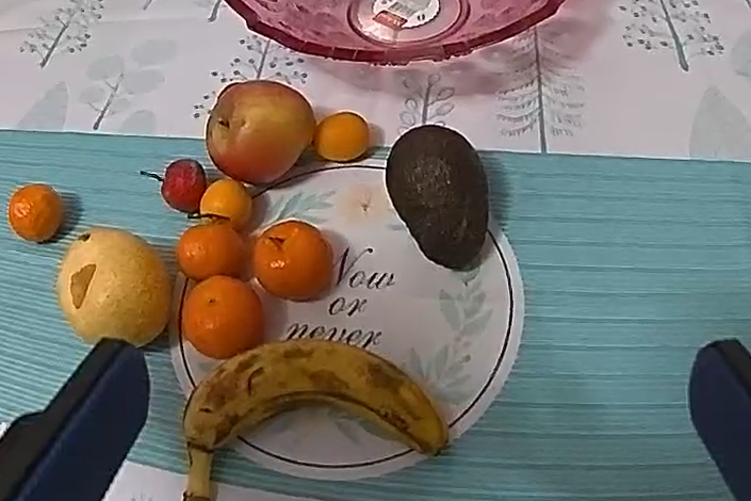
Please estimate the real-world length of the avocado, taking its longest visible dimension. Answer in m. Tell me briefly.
In real life, the avocado is about 0.083 m long.
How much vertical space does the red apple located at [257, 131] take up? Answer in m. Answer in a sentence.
As it sits, the red apple located at [257, 131] is 0.065 m tall.
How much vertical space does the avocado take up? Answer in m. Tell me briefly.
As it sits, the avocado is 0.053 m tall.
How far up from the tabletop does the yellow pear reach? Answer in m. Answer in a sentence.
In this pose, the height of the yellow pear is 0.058 m.
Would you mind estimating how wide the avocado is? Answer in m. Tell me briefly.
The estimated width of the avocado is 0.053 m.
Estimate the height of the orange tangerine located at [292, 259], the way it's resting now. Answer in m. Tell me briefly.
The orange tangerine located at [292, 259] stands 0.038 m high.
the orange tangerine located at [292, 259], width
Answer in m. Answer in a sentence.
The real-world width of the orange tangerine located at [292, 259] is close to 0.044 m.
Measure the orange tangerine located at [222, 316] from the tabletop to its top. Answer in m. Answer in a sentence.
In this pose, the height of the orange tangerine located at [222, 316] is 0.035 m.
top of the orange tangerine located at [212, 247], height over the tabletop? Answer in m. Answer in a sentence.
Measured up from the tabletop, the highest point of the orange tangerine located at [212, 247] is at 0.036 m.
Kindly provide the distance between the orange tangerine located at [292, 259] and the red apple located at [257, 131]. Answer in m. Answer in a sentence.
The orange tangerine located at [292, 259] and the red apple located at [257, 131] are 0.082 m apart.
